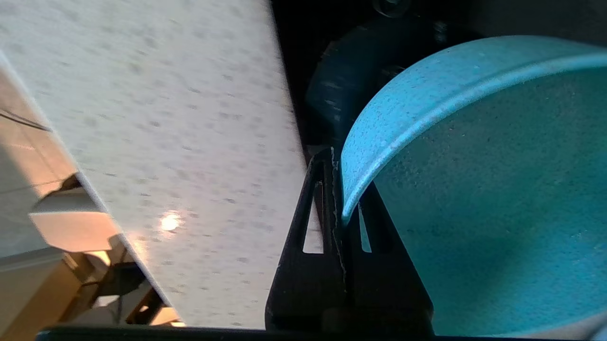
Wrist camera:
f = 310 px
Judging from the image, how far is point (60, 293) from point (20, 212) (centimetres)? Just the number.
31.8
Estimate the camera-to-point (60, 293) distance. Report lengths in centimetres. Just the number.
107.4
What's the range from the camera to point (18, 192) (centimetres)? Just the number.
103.5
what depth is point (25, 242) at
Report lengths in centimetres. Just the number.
112.7
